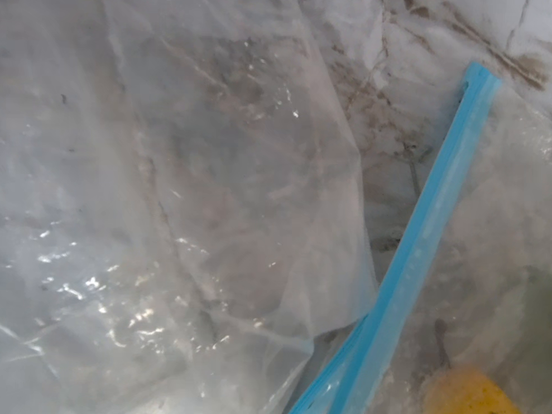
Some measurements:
What's the distance to pixel [396, 71] from the camera position in inches? Answer in a sentence.
It's 5.8 inches away.
Compute the norm of the vector from pixel [468, 312] to pixel [13, 285]. Answer in inches. Answer in a sentence.
My estimate is 6.5 inches.
How far is pixel [407, 24] from me, looking through this camera in inches? Tell me briefly.
Roughly 5.9 inches.
In this picture, how far from the camera is pixel [13, 285] in inches? Tell me briefly.
About 5.4 inches.
Pixel [64, 20] is how far from the camera in inches? Tell me briefly.
Roughly 5.5 inches.
